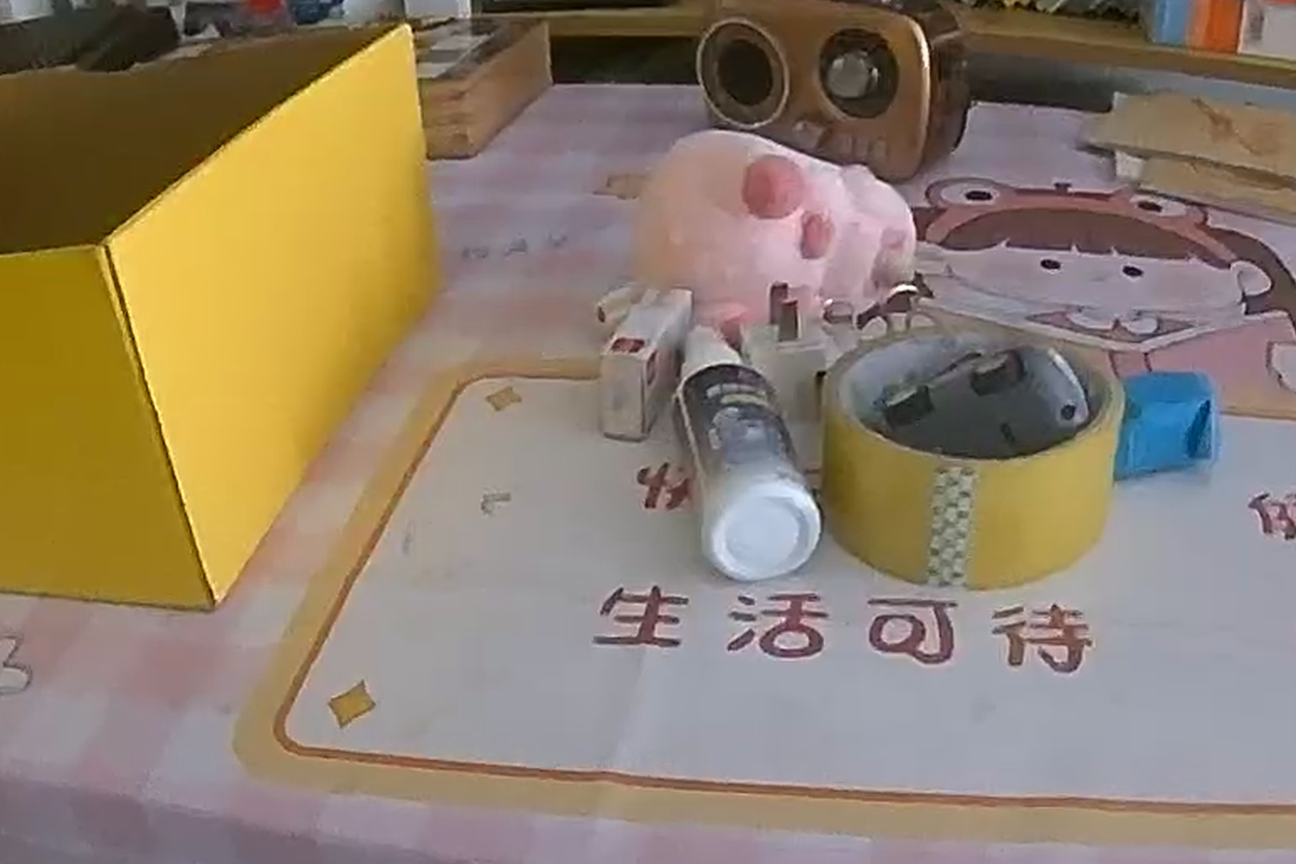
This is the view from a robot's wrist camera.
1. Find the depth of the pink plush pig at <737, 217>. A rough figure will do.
42 cm
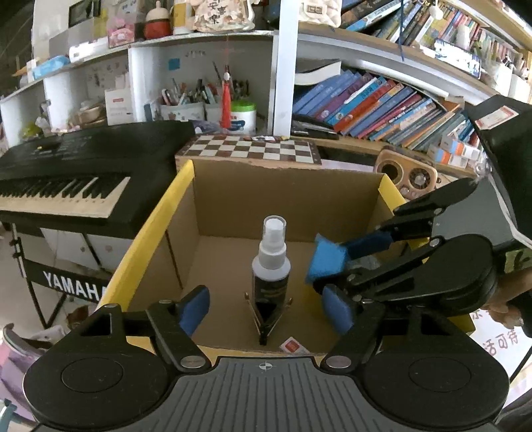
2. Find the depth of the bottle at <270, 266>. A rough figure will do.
20 cm
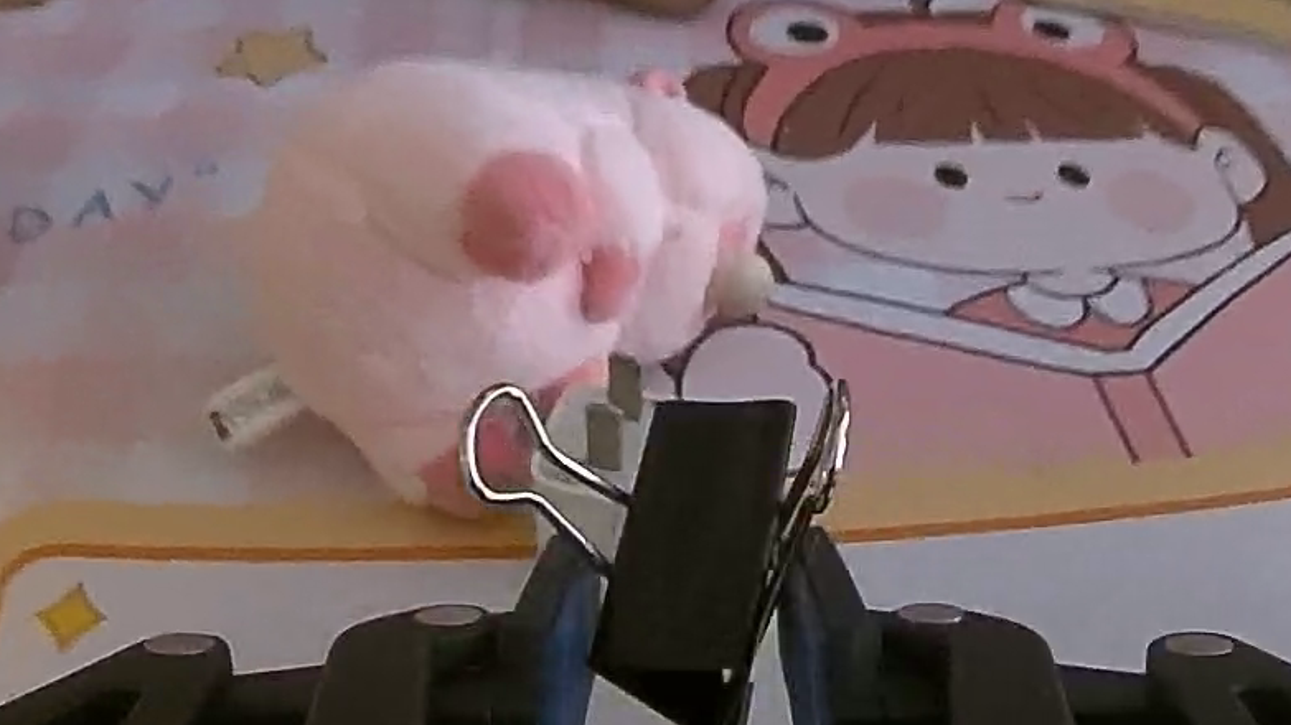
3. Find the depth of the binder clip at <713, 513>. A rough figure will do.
13 cm
